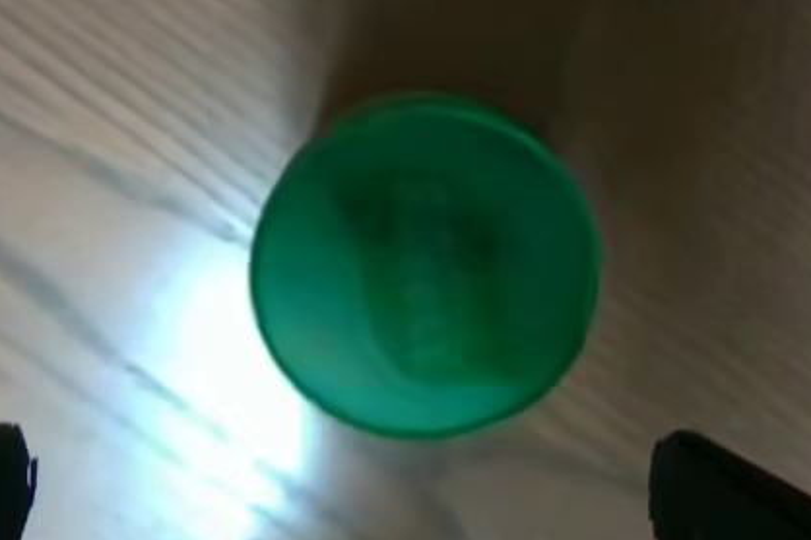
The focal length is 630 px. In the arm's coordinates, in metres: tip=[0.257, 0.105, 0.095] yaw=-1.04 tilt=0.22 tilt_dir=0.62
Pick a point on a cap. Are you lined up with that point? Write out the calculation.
Cap: pixel (425, 263)
Spot straight below the gripper: (340, 388)
Gap right in the picture ≈ 0.015 m
Gap up in the picture ≈ 0.025 m
Picture right, in the arm's axes = (cos(yaw), sin(yaw)) = (cos(-1.04), sin(-1.04)) = (0.506, -0.862)
Picture up, in the arm's axes = (-sin(yaw), cos(yaw)) = (0.862, 0.506)
Move = gap right * picture right + gap up * picture up = 0.015 * (0.506, -0.862) + 0.025 * (0.862, 0.506) = (0.029, 0.000) m
Goal = tip + move = (0.257, 0.105) + (0.029, 0.000) = (0.286, 0.105) m
Length of the move = sqrt(0.029^2 + 0.000^2) = 0.029 m
Lined up (within 0.02 m)? 0.029 >= 0.02, so no
